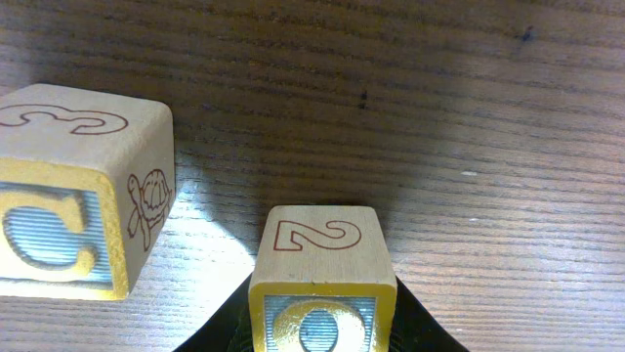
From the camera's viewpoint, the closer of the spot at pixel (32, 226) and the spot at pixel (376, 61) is the spot at pixel (32, 226).
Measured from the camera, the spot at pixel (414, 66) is 72 mm away.
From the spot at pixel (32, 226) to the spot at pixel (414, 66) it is 79 mm.
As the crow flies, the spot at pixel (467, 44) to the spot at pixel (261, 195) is 62 mm.
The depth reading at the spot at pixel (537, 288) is 120 mm.
